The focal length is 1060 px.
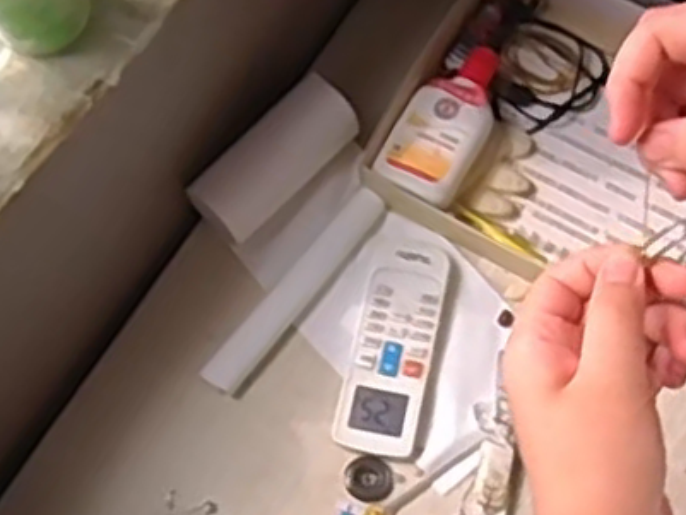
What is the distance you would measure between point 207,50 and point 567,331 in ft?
1.284

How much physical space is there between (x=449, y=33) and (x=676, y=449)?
0.334 m

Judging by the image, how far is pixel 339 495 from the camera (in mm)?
686

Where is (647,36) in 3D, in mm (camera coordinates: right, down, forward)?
(108, -78, 374)

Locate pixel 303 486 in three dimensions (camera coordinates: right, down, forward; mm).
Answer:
(-26, 150, 692)

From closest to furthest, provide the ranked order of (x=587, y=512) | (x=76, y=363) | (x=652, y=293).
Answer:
(x=587, y=512)
(x=652, y=293)
(x=76, y=363)

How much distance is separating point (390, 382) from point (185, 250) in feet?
0.571

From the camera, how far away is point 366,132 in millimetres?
771

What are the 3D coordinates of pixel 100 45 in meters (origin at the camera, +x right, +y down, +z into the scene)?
(-0.136, -0.119, 0.602)

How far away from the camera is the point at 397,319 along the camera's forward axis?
0.708 m

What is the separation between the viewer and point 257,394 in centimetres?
71.6

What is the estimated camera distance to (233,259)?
2.441ft

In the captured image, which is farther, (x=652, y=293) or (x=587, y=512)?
(x=652, y=293)

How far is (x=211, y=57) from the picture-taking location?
70.2 cm

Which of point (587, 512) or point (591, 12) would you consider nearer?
point (587, 512)

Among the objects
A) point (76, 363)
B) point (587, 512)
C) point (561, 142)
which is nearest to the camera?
point (587, 512)

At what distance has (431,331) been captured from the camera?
2.321ft

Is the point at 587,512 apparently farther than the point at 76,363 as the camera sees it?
No

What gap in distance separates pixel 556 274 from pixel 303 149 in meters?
0.371

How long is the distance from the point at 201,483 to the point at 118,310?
12.7 cm

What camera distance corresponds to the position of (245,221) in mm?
742

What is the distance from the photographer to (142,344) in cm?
72.7

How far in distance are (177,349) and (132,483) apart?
94mm
